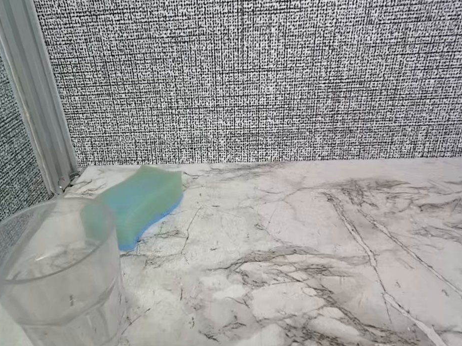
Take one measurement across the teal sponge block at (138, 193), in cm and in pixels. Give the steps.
Actual size ≈ 5.8 cm
Edge pixels: (128, 178), (156, 220)
Size in pixels = √((156 − 128)² + (220 − 178)²) = 50 px
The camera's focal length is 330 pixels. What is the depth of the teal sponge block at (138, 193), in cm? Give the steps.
Depth = focal length × actual size / size in pixels = 330 × 5.8 / 50 = 38.3 cm
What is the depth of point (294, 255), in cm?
31.7
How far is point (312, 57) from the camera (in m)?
0.45
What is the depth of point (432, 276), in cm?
28.5
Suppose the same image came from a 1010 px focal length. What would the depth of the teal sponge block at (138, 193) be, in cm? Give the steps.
Depth = focal length × actual size / size in pixels = 1010 × 5.8 / 50 = 117.2 cm
